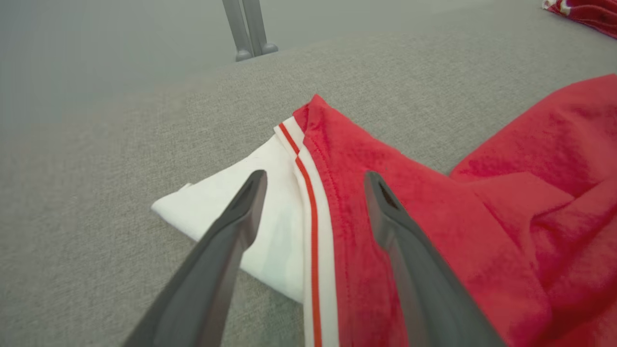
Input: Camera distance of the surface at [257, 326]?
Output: The surface at [257, 326] sits about 114 mm away.
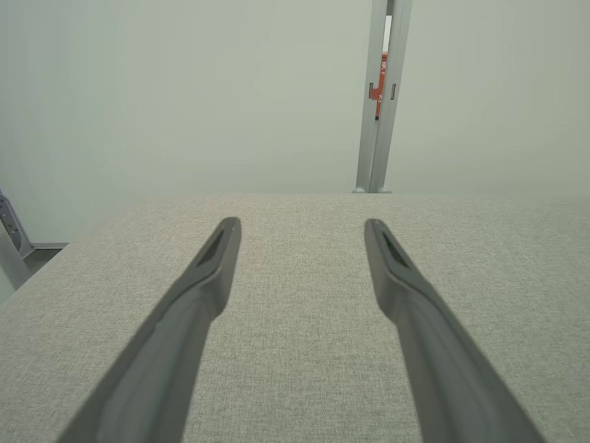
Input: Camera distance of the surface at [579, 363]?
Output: The surface at [579, 363] sits about 216 mm away.
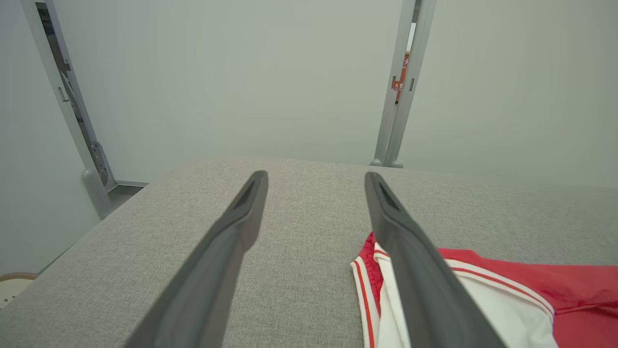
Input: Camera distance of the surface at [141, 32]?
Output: The surface at [141, 32] sits about 647 mm away.
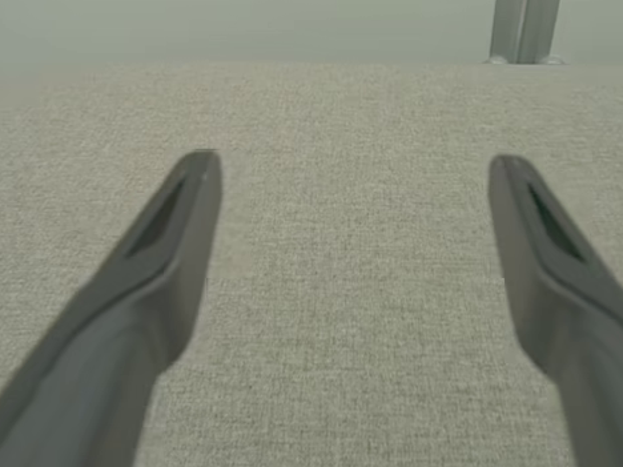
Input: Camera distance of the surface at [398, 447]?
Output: The surface at [398, 447] sits about 224 mm away.
